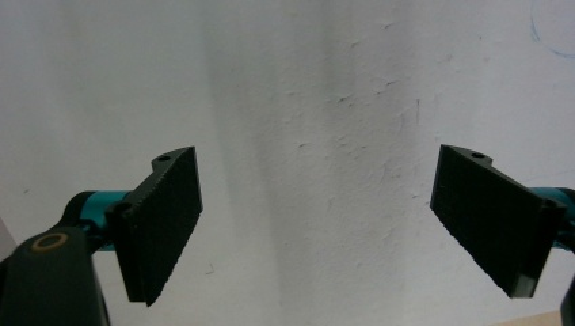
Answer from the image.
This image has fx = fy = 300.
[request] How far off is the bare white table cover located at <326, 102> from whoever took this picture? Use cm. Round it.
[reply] 16
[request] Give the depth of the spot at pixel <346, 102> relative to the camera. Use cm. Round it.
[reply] 16
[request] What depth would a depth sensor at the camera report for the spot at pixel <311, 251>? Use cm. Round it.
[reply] 19
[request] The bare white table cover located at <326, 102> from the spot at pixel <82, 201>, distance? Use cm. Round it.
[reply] 12
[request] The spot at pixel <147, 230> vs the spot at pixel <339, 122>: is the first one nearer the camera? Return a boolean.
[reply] true
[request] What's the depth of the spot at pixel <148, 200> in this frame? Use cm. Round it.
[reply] 7
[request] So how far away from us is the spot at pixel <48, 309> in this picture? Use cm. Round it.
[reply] 5
